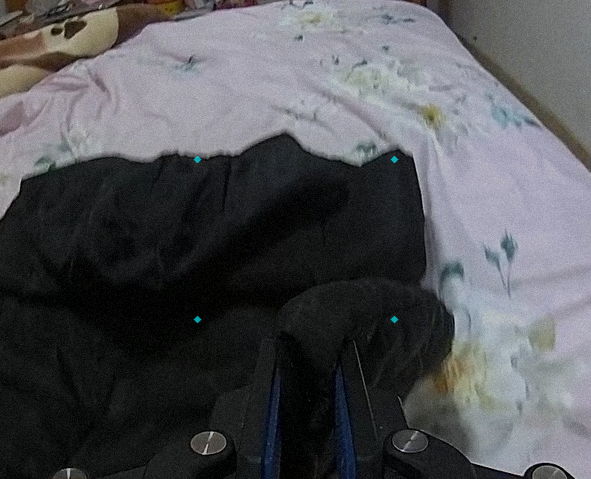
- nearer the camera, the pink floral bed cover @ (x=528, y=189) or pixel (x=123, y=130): the pink floral bed cover @ (x=528, y=189)
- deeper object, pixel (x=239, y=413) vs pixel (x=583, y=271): pixel (x=583, y=271)
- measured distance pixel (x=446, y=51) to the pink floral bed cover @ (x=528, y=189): 19 inches
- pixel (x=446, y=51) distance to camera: 32 inches
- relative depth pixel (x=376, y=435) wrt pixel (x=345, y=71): -28 inches
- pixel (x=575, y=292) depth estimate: 14 inches
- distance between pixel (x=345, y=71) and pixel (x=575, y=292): 23 inches
